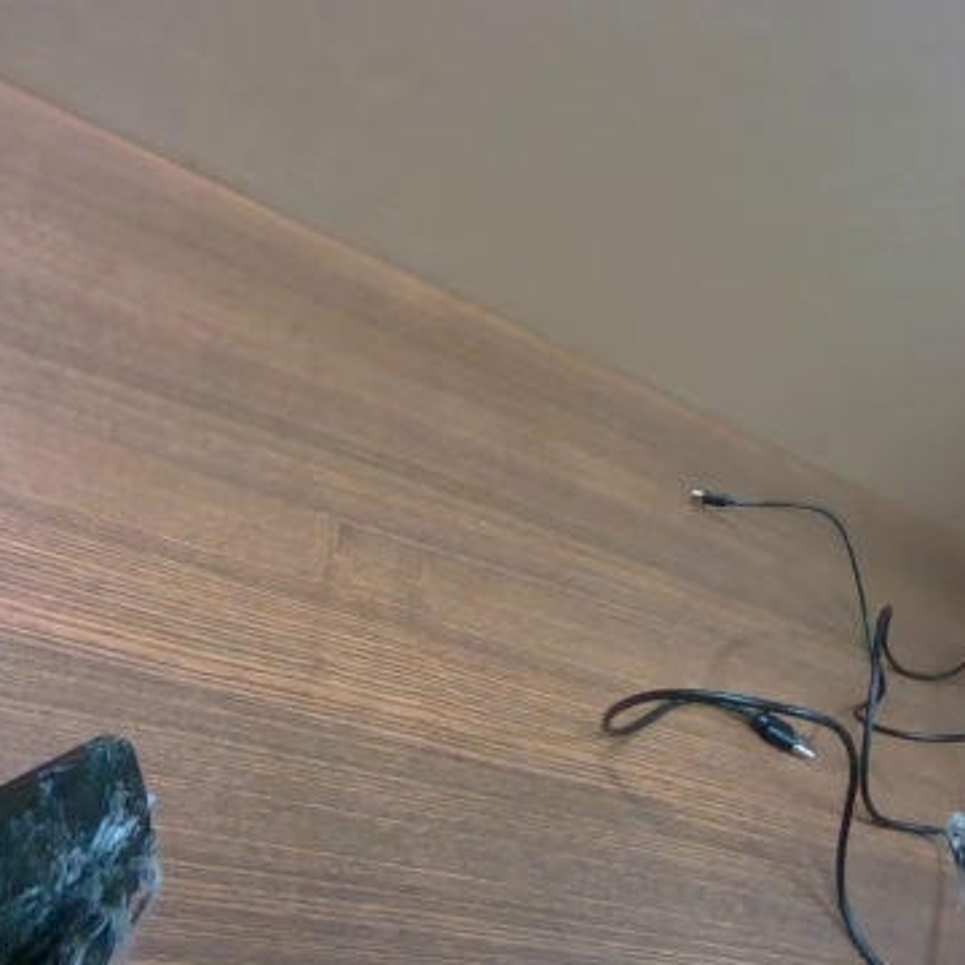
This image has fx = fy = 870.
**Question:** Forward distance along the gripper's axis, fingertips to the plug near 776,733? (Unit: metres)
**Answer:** Approximately 0.255 m

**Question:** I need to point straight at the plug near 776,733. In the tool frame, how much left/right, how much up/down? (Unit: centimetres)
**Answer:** Right 9.9 cm; down 22.1 cm

